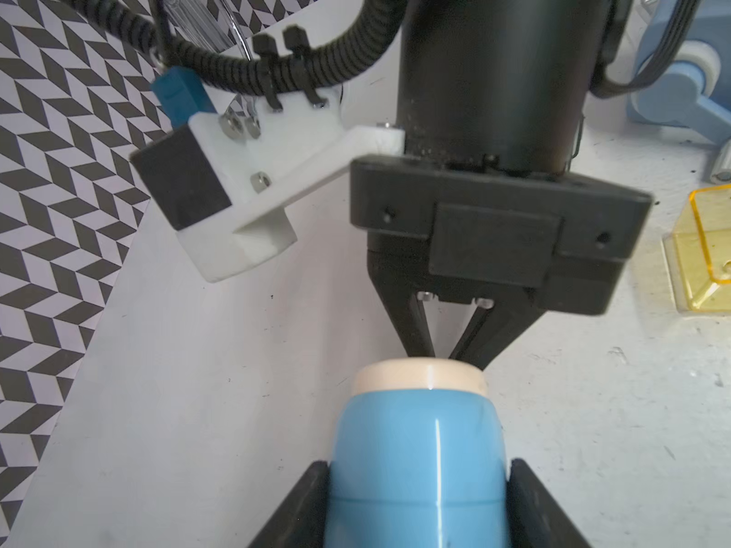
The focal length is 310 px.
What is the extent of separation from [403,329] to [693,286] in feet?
0.459

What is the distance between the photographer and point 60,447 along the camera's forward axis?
11.90 inches

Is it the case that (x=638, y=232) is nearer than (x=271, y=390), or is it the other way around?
(x=638, y=232)

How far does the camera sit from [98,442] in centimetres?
28.0

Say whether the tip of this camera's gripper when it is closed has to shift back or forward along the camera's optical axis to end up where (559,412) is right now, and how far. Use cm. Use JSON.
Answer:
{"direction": "forward", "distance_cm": 4.2}

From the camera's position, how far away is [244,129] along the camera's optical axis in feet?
0.373

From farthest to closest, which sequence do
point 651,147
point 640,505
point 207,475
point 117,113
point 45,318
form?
point 117,113 > point 45,318 > point 207,475 > point 651,147 > point 640,505

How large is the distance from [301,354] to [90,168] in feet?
1.139

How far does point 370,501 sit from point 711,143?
0.235 m

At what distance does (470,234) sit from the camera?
0.067 meters

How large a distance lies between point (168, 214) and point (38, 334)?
317 mm

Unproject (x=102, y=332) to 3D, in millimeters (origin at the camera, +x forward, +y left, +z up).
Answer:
(353, 273, -59)

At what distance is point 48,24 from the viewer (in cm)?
37.8

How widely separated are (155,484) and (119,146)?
36.7cm

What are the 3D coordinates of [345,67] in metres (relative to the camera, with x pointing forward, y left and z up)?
(0.098, 0.005, 0.058)

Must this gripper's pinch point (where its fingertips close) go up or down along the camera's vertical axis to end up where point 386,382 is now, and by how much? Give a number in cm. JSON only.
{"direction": "up", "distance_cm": 2.9}

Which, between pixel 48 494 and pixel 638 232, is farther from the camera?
pixel 48 494

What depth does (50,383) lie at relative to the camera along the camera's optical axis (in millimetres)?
321

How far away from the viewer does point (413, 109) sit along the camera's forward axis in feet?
0.289

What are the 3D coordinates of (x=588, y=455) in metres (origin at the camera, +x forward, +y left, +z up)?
(0.122, -0.099, -0.075)

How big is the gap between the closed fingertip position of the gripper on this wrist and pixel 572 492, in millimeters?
90

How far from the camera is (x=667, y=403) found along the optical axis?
0.384 ft

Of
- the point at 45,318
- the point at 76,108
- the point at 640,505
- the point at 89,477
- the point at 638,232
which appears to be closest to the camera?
the point at 638,232

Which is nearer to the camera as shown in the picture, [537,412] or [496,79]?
[496,79]

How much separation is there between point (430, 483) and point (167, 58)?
142mm

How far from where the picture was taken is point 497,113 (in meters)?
0.076

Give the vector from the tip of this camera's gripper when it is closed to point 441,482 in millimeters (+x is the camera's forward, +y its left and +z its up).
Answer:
(-25, -6, 11)
